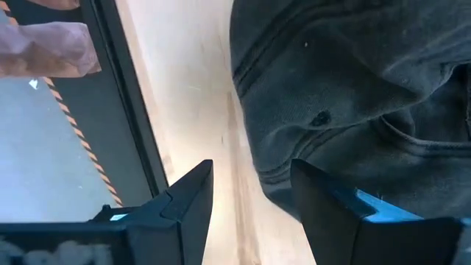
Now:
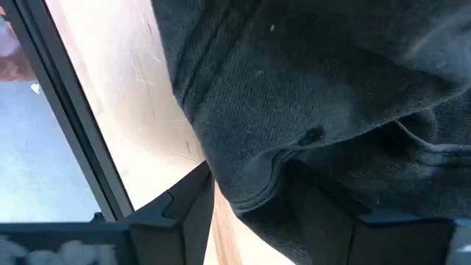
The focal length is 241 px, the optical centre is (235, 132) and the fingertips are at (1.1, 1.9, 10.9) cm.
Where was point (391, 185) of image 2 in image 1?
[388, 171]
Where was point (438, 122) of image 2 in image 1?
[414, 120]
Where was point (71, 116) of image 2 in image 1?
[127, 114]
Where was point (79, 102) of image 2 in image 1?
[137, 104]
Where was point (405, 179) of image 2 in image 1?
[399, 165]
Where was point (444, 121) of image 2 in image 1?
[419, 119]
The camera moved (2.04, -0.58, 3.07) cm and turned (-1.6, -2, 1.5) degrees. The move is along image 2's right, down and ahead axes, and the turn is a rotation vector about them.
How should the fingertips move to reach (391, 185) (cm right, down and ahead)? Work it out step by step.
In image 1: (388, 171)
Lens distortion: small
Without the rotation = (388, 171) rotated by (1.6, 2, -1.5) degrees = (400, 161)
Parallax in y = 161 - 185 = -24 px
Pixels from centre = 161 - 132 = 29 px
Depth = (focal length * move down - pixels from centre * move ahead) / parallax = (241 * (-0.58) - 29 * 3.07) / (-24) = (-139.78 - 89.03) / (-24) = -228.81 / (-24) = 9.5 cm
Right of the camera = (x - centre x) * depth / focal length = (391 - 235) * 9.5 / 241 = 6.1 cm
Down from the camera = (y - centre y) * depth / focal length = (185 - 132) * 9.5 / 241 = 2.1 cm
Offset = (right, down, depth) - fingertips = (6.1, 2.1, 9.5) - (1.1, 1.9, 10.9) = (5.0, 0.2, -1.4) cm
Between the fingers? no
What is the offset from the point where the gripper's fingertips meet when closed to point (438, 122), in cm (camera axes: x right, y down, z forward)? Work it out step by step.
In image 1: (414, 120)
Lens distortion: small, but the parallax is too slight for a reliable depth
Depth: about 9.1 cm
Right of the camera = (x - centre x) * depth / focal length = (438 - 235) * 9.1 / 241 = 7.7 cm
Down from the camera = (y - centre y) * depth / focal length = (122 - 132) * 9.1 / 241 = -0.4 cm
Offset = (right, down, depth) - fingertips = (7.7, -0.4, 9.1) - (1.1, 1.9, 10.9) = (6.6, -2.3, -1.8) cm
Between the fingers? no
